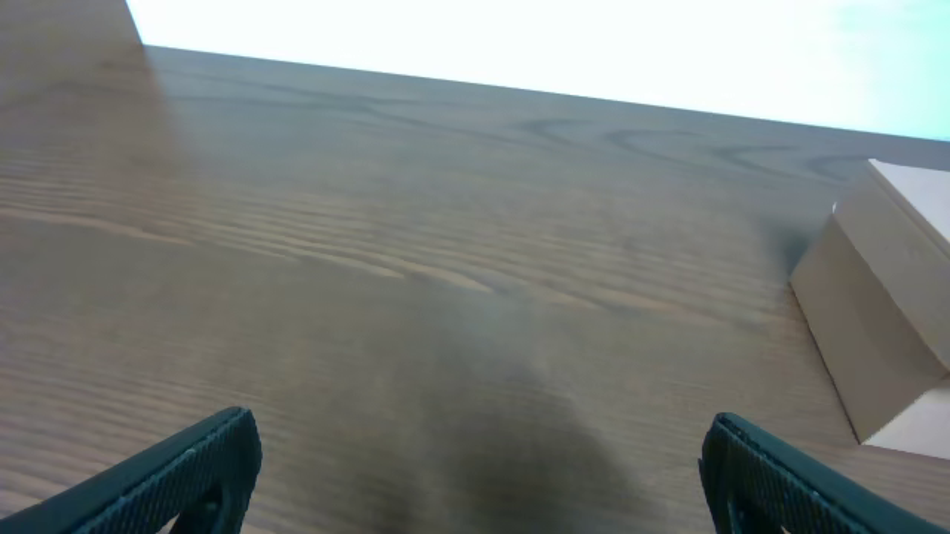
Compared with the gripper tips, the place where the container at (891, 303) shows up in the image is higher.
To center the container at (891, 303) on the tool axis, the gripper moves 0.214 meters right and 0.053 meters down.
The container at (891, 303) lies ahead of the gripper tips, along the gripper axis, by 0.144 meters.
